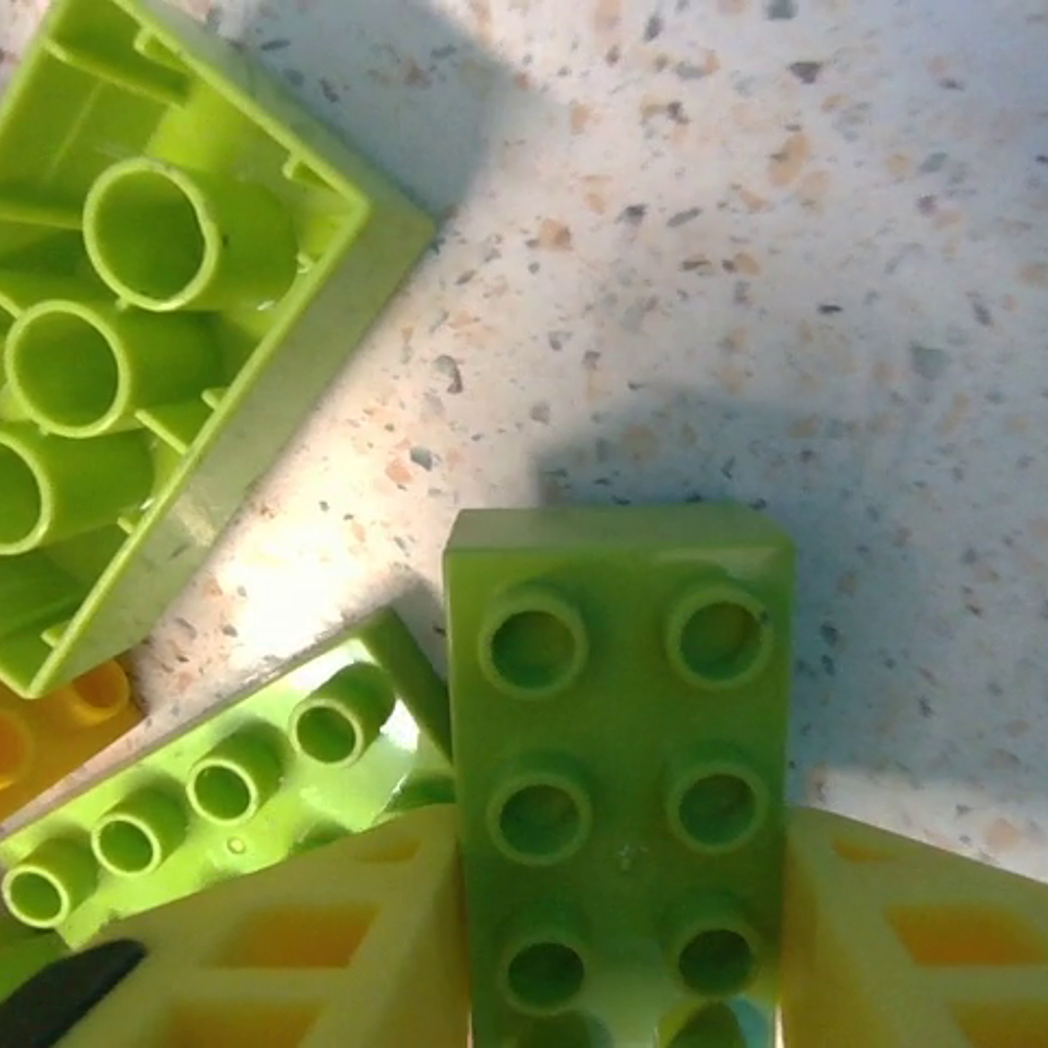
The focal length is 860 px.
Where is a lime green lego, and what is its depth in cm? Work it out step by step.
Pixel: (618, 638)
Endpoints: (457, 775), (782, 775)
Span in the image = 782 − 457 = 325 px
Real span ≈ 3.1 cm
Depth = focal length × real span / span in the image = 860 × 3.1 / 325 = 8.2 cm
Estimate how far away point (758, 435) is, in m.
0.096
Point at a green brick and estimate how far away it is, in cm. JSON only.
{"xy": [293, 769], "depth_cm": 10.3}
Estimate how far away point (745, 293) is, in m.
0.092
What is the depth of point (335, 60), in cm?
9.2
